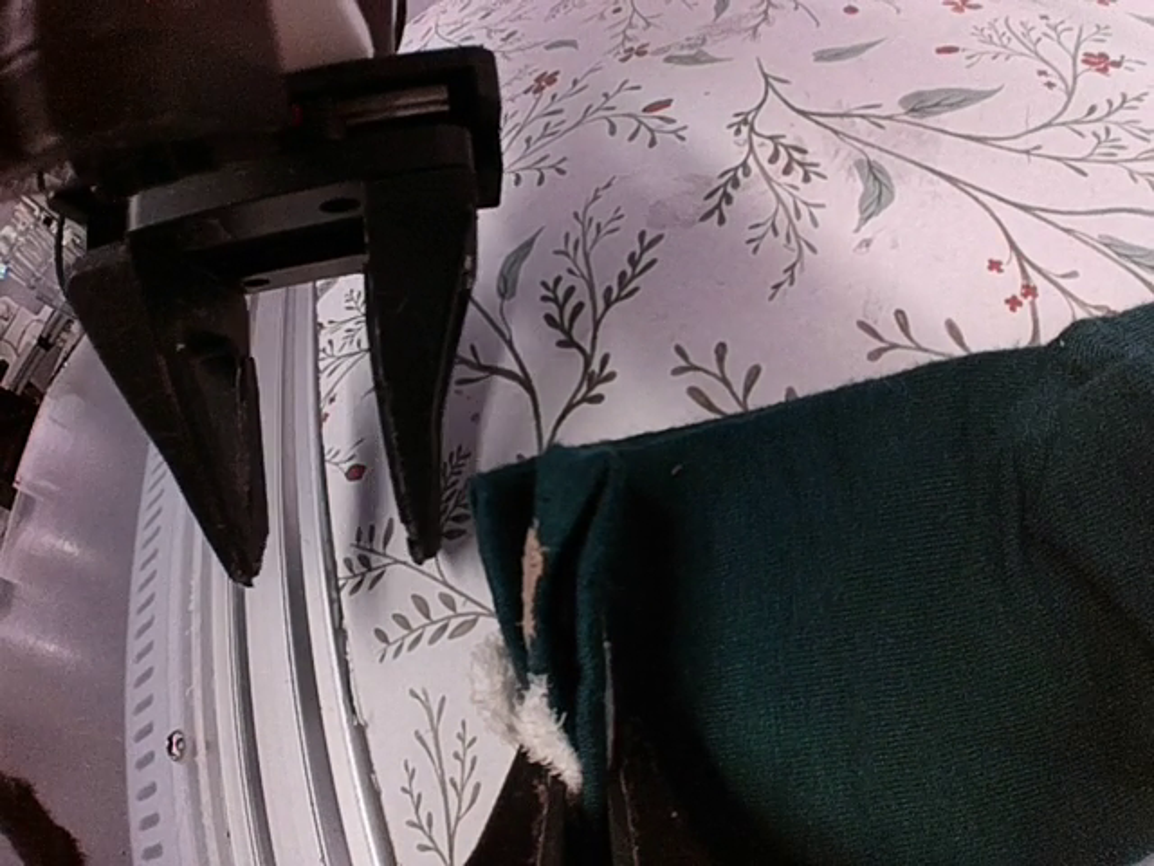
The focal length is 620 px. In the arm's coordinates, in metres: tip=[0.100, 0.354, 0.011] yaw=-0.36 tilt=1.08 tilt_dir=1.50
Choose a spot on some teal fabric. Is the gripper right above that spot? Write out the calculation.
Teal fabric: pixel (866, 596)
Where the gripper would land: (609, 745)
Gap right in the picture ≈ 0.048 m
Gap up in the picture ≈ 0.016 m
Picture right, in the arm's axes = (cos(yaw), sin(yaw)) = (cos(-0.36), sin(-0.36)) = (0.936, -0.352)
Picture up, in the arm's axes = (-sin(yaw), cos(yaw)) = (0.352, 0.936)
Move = gap right × picture right + gap up × picture up = 0.048 × (0.936, -0.352) + 0.016 × (0.352, 0.936) = (0.051, -0.002) m
Goal = tip + move = (0.100, 0.354) + (0.051, -0.002) = (0.151, 0.352) m
Distance to move = √(0.051² + (-0.002)²) = 0.051 m
Lined up (within 0.02 m)? 0.051 ≥ 0.02, so no
